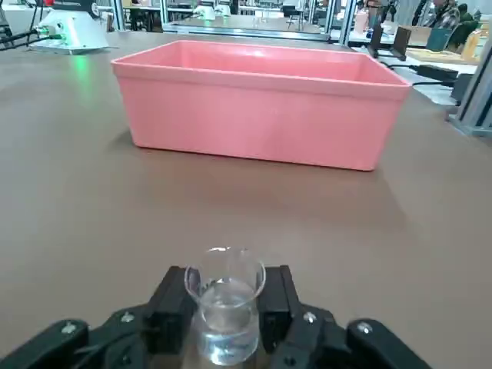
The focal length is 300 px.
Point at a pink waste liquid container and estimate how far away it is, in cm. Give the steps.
Location: (257, 104)
Edges: (120, 86), (396, 115)
Size in the image = √((396 − 120)² + (115 − 86)²) = 278 px
Actual size ≈ 29.9 cm
Distance = focal length × actual size ÷ size in the image = 300 × 29.9 ÷ 278 = 32.3 cm
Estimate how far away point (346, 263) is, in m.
0.224
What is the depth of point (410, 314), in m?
0.188
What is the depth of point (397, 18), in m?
2.892
